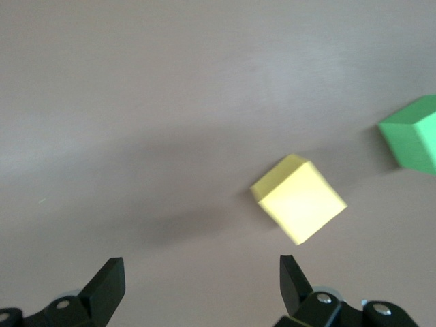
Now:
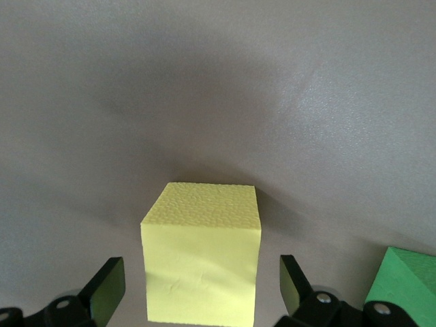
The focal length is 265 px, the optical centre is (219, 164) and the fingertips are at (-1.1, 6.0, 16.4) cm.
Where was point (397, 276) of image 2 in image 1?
[401, 134]
